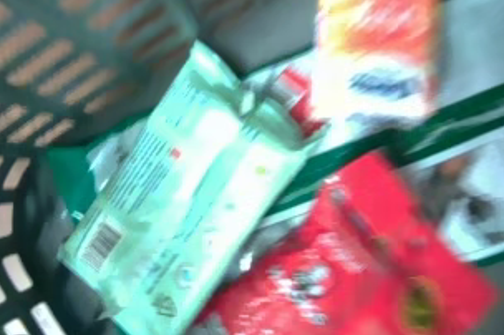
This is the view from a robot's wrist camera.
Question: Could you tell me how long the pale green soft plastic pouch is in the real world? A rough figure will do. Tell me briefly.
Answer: I'd guess 12 cm.

